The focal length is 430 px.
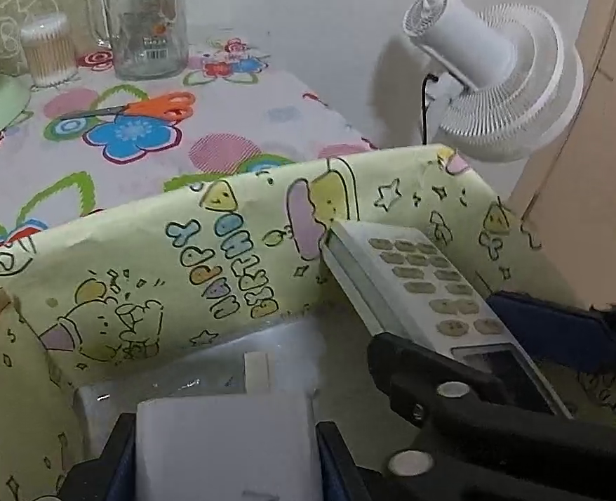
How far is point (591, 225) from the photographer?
0.95m

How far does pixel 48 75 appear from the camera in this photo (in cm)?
38.4

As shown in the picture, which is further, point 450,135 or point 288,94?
point 450,135

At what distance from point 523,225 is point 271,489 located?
0.13 meters

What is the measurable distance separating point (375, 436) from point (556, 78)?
1.818ft

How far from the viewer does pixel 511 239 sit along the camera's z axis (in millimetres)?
153

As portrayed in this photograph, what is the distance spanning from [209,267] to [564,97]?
576 millimetres

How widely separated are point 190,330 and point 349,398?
75 millimetres

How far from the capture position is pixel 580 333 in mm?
113

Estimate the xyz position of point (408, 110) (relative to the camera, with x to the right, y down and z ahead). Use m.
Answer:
(0.208, -0.280, 0.820)

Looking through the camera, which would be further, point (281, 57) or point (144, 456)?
point (281, 57)

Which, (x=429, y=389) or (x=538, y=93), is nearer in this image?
(x=429, y=389)

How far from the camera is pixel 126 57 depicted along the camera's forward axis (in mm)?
373

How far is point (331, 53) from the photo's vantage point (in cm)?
65.0

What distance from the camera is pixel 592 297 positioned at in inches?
38.92

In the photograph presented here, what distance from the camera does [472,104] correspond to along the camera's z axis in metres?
0.60

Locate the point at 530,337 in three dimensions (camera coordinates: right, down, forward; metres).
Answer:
(0.077, 0.026, 0.132)

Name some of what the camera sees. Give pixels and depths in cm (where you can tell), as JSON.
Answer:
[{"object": "yellow cartoon-print box", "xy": [149, 275], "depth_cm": 14.2}, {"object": "remote", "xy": [423, 296], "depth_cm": 13.7}, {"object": "cotton-swab tub", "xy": [48, 50], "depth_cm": 36.6}, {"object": "glass jar", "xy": [146, 15]}]
